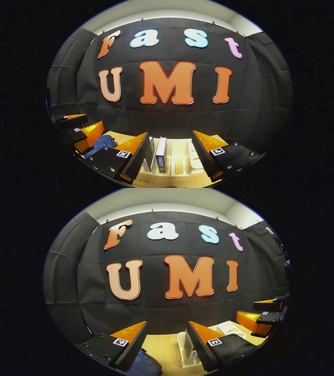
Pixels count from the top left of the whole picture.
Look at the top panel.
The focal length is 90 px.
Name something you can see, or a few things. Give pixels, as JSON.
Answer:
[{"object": "blue schoolbag", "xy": [102, 144]}, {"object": "white bookshelf rack", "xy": [194, 159]}]

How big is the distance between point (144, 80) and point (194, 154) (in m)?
0.568

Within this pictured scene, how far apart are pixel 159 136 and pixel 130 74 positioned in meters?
0.618

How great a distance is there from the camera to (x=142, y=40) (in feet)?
1.737

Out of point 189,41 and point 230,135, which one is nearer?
point 189,41

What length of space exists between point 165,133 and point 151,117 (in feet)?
0.701

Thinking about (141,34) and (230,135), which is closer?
(141,34)

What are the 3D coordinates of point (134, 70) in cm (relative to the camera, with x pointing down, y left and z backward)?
(-20.3, 23.9, -54.4)

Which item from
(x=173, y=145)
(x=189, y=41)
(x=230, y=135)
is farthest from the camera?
(x=230, y=135)

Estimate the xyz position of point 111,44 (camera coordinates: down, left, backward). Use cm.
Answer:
(-56.8, 55.4, -52.5)

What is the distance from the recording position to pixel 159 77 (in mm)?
531

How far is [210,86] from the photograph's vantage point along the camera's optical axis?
540 mm

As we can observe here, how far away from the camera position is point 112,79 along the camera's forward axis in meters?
0.561

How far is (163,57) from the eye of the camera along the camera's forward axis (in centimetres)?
53.2

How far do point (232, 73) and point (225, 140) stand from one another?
0.764 metres

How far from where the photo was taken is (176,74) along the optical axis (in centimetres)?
52.3

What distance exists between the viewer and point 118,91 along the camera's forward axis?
56.7 cm

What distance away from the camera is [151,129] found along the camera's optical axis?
638 millimetres
